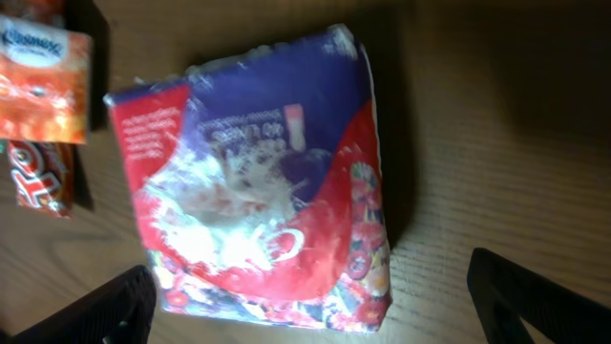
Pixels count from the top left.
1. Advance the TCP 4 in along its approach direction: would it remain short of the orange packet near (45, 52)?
yes
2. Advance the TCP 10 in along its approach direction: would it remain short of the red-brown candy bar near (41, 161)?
no
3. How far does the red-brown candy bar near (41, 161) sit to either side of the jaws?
19.7 cm to the left
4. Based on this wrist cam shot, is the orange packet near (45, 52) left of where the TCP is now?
yes
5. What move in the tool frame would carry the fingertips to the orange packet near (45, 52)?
15.9 cm to the left, 5.9 cm up, 12.9 cm forward
